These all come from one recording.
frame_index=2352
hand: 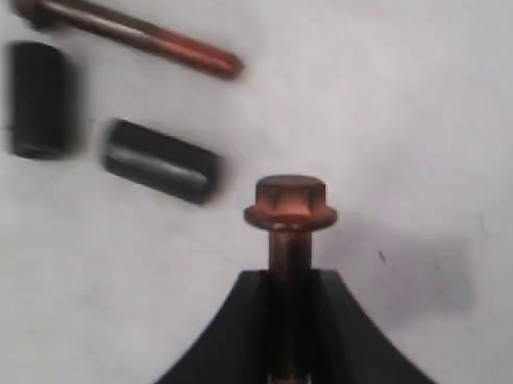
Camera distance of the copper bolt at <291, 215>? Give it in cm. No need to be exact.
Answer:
approximately 10 cm
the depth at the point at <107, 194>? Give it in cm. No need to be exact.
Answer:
approximately 15 cm
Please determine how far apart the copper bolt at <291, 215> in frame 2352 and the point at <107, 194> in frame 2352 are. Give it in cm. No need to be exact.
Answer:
approximately 7 cm
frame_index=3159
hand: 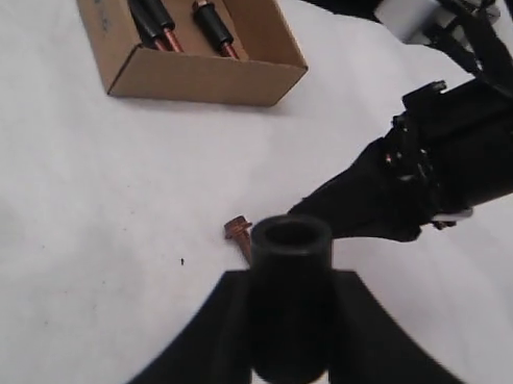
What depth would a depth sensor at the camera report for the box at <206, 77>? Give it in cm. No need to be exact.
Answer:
approximately 36 cm
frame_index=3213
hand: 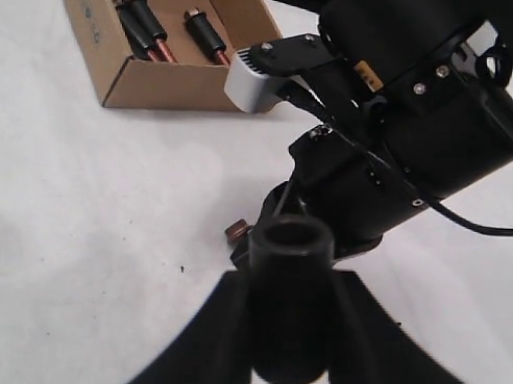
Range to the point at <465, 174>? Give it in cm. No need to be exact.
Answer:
approximately 22 cm
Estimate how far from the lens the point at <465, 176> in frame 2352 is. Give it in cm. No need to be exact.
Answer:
approximately 15 cm
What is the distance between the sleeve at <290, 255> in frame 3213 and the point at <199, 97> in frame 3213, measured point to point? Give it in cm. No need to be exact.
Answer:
approximately 29 cm
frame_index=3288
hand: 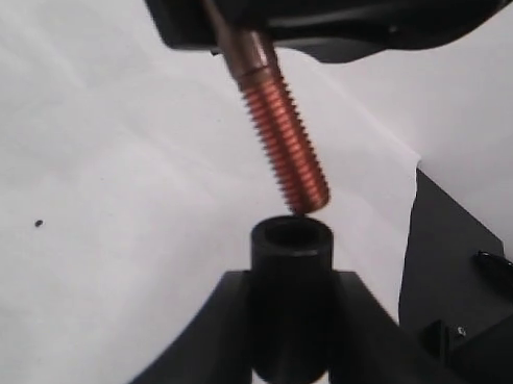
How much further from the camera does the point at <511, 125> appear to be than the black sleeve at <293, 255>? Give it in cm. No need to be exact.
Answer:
approximately 52 cm
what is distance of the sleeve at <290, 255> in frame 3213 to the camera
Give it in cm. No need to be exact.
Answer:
approximately 10 cm
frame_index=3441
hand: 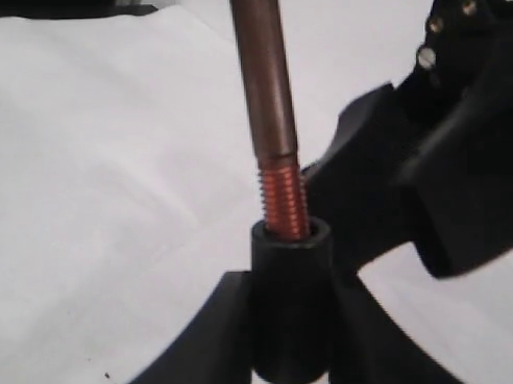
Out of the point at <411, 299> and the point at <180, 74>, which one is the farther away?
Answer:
the point at <180, 74>
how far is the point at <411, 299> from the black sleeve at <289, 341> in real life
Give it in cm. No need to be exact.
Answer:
approximately 39 cm
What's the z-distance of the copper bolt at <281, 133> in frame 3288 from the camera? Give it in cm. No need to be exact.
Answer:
approximately 9 cm
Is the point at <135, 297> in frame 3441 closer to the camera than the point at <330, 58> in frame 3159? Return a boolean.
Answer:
true
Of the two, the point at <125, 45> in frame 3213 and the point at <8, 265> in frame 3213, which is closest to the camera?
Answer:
the point at <8, 265> in frame 3213
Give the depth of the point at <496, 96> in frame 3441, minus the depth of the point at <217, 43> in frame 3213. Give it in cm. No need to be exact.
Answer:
-30 cm
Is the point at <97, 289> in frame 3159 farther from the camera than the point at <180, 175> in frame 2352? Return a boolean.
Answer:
true
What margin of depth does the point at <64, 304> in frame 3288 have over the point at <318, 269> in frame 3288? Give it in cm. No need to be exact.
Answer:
approximately 15 cm
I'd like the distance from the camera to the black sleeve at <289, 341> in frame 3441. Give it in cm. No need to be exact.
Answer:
approximately 10 cm
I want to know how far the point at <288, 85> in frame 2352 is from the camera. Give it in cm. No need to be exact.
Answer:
approximately 15 cm
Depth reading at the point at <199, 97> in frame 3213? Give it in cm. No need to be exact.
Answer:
approximately 37 cm
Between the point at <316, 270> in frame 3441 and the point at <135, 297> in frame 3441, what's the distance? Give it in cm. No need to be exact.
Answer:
approximately 26 cm
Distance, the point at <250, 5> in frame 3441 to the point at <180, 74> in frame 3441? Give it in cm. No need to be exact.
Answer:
approximately 54 cm
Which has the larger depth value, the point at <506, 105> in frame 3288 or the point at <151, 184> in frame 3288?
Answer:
the point at <506, 105> in frame 3288
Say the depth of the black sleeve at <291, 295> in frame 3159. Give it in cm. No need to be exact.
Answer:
approximately 10 cm
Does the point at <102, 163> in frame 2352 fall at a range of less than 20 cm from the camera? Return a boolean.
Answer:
true
